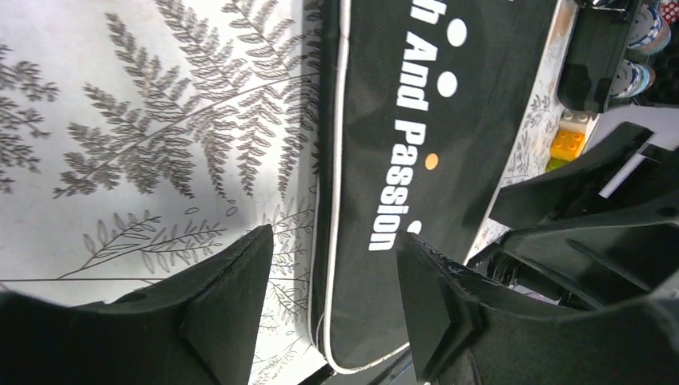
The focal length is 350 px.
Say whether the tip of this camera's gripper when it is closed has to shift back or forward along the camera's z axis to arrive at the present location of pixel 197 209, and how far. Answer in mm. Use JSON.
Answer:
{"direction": "back", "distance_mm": 18}

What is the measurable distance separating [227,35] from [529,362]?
0.126 m

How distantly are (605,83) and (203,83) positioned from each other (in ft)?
1.373

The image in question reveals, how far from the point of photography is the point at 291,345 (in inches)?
7.74

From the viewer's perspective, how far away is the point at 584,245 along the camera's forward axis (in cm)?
19.1

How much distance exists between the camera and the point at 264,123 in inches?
5.55

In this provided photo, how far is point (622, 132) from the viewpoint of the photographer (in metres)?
0.233

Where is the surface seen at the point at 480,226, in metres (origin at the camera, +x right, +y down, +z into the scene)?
(0.099, 0.022, 0.245)

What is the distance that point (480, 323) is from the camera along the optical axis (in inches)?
2.54

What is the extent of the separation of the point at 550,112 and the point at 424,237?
0.319 metres

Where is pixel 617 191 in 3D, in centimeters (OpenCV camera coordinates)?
(19.1, -0.3, 23.4)

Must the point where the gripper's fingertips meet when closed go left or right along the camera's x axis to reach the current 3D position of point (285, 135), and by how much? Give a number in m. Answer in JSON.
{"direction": "left", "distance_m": 0.022}

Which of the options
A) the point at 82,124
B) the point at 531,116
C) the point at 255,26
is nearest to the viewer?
the point at 82,124

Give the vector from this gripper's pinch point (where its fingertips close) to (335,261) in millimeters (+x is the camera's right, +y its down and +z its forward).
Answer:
(-1, 13, 18)

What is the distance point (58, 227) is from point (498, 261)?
0.426 metres

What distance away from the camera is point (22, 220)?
96 millimetres

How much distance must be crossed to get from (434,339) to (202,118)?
10.5cm

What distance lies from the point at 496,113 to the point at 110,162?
20.0 centimetres

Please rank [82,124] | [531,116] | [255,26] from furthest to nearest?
[531,116], [255,26], [82,124]

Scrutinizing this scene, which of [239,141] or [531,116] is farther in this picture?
[531,116]

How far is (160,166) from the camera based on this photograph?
0.385ft

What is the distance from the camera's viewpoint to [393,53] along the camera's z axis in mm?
148

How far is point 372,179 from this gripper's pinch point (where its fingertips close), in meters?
0.033

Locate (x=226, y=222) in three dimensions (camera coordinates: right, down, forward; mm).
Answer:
(-48, 11, 142)

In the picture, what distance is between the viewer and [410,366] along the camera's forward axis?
0.328 metres

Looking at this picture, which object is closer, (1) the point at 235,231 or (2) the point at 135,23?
(2) the point at 135,23

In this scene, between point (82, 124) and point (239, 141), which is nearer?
point (82, 124)
